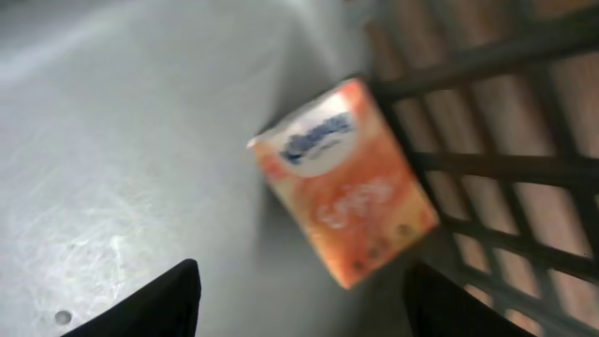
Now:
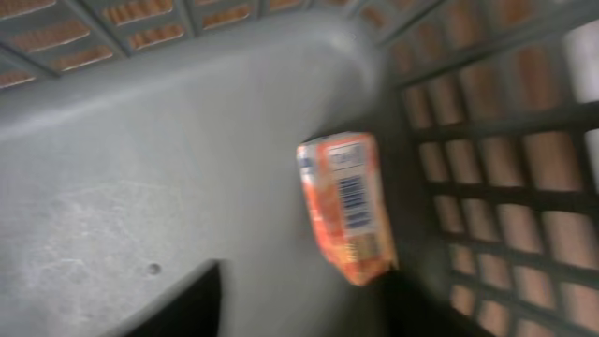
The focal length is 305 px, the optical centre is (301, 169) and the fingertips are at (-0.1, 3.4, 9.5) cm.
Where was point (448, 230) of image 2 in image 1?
[450, 216]
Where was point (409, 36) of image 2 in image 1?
out of view
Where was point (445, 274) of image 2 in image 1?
[456, 270]
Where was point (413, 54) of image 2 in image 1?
out of view
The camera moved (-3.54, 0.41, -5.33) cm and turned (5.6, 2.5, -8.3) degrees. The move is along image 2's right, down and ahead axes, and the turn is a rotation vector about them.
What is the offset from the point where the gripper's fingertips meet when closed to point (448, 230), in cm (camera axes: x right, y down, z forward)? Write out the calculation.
In image 1: (450, 216)
Lens distortion: small
Without the rotation = (450, 216) rotated by (-5.6, -2.5, 8.3) degrees = (427, 266)
Disparity in y = 266 - 230 = 36 px
Pixels from centre = 266 - 169 = 97 px
Depth = (focal length * move down - pixels from centre * move ahead) / disparity = (305 * 0.41 - 97 * (-5.33)) / 36 = (125.05 - (-517.01)) / 36 = 642.06 / 36 = 17.8 cm
Right of the camera = (x - centre x) * depth / focal length = (448 - 301) * 17.8 / 305 = 8.6 cm
Down from the camera = (y - centre y) * depth / focal length = (230 - 169) * 17.8 / 305 = 3.6 cm
From the fingertips = (right, down, depth) - fingertips = (8.6, 3.6, 17.8) - (-0.1, 3.4, 9.5) = (8.7, 0.2, 8.3) cm
Would closing now pinch that exact spot? no
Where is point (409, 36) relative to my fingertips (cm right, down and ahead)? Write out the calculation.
In image 1: out of view, so can't triangulate
Estimated depth ≈ 14.6 cm
Right of the camera = (x - centre x) * depth / focal length = (409 - 301) * 14.6 / 305 = 5.2 cm
Down from the camera = (y - centre y) * depth / focal length = (36 - 169) * 14.6 / 305 = -6.4 cm
From the fingertips = (right, down, depth) - fingertips = (5.2, -6.4, 14.6) - (-0.1, 3.4, 9.5) = (5.3, -9.8, 5.1) cm
Would closing now pinch that exact spot? no
